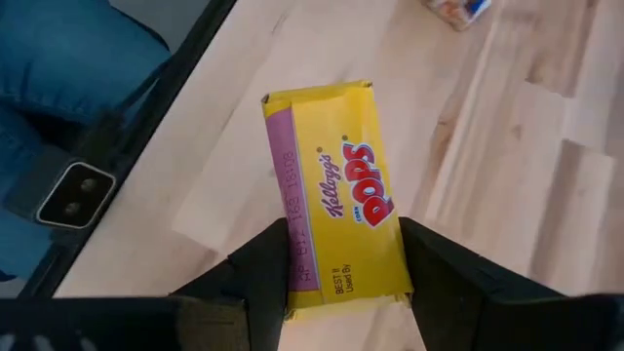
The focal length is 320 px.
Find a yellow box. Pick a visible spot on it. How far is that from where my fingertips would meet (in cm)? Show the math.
Where the fingertips would meet: at (348, 229), depth ≈ 10.9 cm
Yellow box: at (347, 257), depth ≈ 8.7 cm
Forward = object depth − fingertip depth = 8.7 − 10.9 = -2.2 cm
Right of the fingertips ≈ -0.2 cm
Down from the fingertips ≈ 0.4 cm
Straight-line distance = √(forward² + right² + down²) = √((-2.2)² + (-0.2)² + 0.4²) = 2.2 cm
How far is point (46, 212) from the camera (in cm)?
19.4
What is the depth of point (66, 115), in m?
0.495
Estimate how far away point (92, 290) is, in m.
0.231
